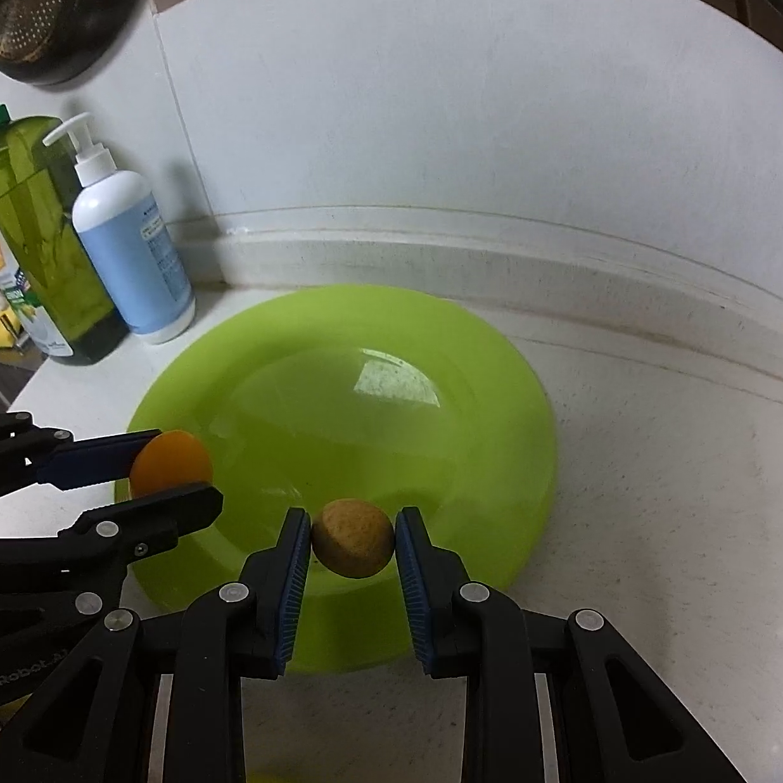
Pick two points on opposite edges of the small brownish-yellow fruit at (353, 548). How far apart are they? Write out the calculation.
Real size ≈ 2.5 cm
Endpoints: (353, 498), (353, 578)
Apparent size = 578 − 498 = 80 px
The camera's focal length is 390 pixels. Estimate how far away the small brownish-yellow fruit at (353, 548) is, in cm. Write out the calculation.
Depth = focal length × real size / apparent size = 390 × 2.5 / 80 = 12.2 cm
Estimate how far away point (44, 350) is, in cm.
27.3
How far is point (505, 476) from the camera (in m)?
0.158
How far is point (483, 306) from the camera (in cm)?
25.3
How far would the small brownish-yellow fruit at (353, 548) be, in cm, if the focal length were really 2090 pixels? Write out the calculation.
Depth = focal length × real size / apparent size = 2090 × 2.5 / 80 = 65.3 cm
